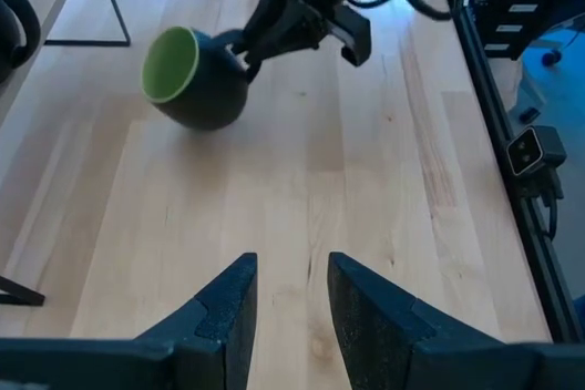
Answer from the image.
If the image were cropped to keep only x < width / 2, would the black mug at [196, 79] be cut out?

no

Is the claim 'the black mug is not on the left side of the photo' correct?

no

